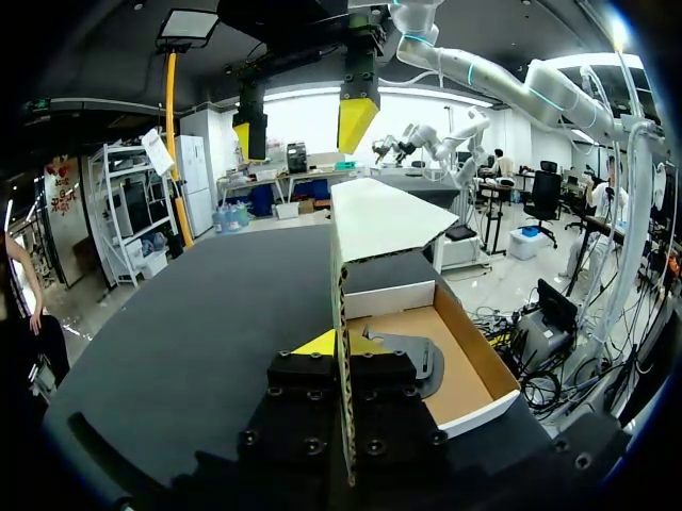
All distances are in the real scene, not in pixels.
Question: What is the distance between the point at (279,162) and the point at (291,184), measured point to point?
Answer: 72 cm

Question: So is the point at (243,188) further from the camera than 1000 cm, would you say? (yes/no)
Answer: no

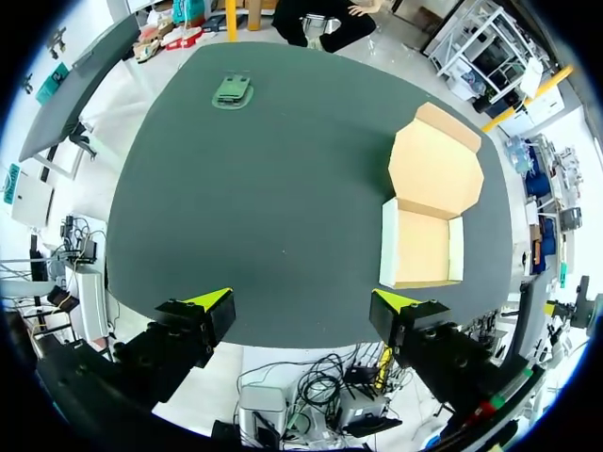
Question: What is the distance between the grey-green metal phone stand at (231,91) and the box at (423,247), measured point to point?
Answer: 49 cm

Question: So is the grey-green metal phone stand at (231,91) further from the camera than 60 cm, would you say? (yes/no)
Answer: no

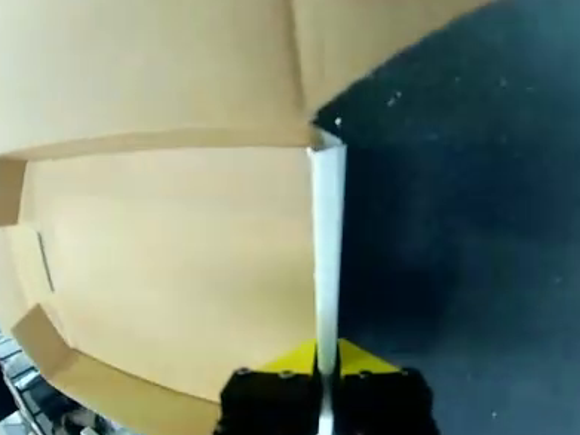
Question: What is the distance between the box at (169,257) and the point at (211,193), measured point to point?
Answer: 4 cm

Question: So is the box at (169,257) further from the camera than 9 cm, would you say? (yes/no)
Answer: yes

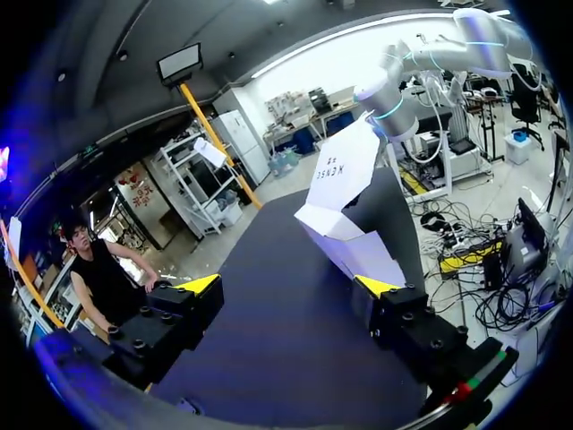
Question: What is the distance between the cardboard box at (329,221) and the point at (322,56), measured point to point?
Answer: 501 cm

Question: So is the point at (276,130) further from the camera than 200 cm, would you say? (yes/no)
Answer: yes

